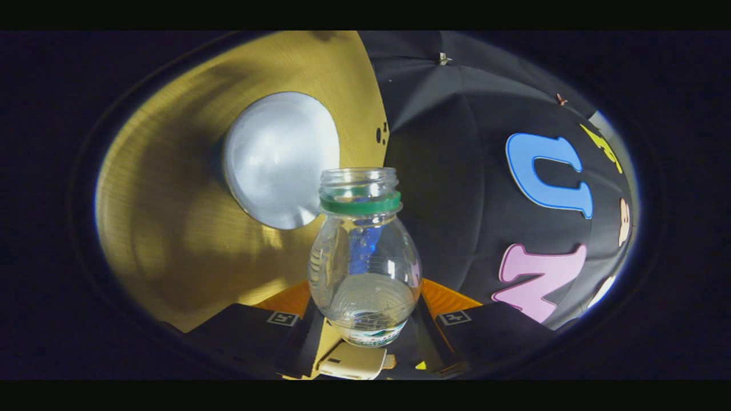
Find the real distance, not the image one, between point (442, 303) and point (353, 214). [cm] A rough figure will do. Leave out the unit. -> 8
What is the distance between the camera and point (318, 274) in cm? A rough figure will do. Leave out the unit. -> 9
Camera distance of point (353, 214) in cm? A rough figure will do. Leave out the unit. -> 8
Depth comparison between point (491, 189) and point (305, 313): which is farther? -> point (491, 189)
